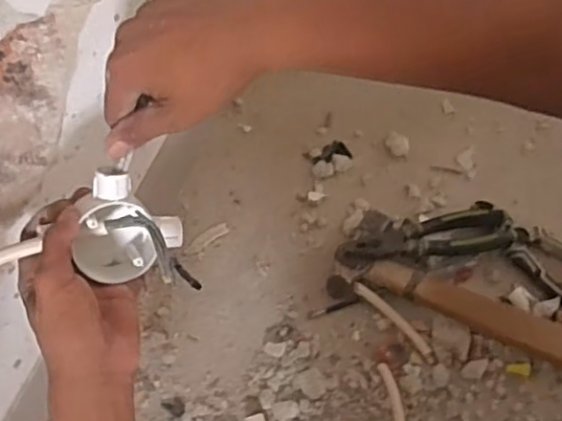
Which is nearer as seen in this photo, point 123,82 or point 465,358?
point 123,82

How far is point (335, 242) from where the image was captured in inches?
29.07

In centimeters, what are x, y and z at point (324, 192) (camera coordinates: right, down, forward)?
(5.2, -1.9, 77.2)

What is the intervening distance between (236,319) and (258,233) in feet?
0.355

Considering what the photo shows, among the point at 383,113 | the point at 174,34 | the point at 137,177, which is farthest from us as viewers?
the point at 383,113

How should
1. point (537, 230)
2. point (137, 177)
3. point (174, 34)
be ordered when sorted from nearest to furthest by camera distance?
point (174, 34) < point (137, 177) < point (537, 230)

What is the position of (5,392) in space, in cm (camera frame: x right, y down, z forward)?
(-24.0, 16.0, 54.3)

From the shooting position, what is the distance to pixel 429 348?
66.7 cm

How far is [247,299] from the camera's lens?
71.0cm

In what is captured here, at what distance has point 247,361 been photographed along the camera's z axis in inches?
26.69

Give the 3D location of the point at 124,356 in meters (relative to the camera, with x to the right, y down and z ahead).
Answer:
(-0.102, 0.096, 0.409)

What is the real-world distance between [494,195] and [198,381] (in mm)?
408

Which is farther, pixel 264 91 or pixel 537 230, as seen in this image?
pixel 264 91

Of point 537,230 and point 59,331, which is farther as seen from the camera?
point 537,230

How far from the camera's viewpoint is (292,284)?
2.360 ft

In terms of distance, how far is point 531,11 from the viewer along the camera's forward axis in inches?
12.28

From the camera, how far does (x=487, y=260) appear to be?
0.718 m

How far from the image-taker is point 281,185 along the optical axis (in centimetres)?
77.8

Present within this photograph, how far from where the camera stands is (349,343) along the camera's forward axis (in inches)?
27.16

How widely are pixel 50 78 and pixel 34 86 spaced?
0.013 m

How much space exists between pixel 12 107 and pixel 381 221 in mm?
402

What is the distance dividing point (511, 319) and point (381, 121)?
307mm

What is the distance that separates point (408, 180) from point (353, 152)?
2.97 inches
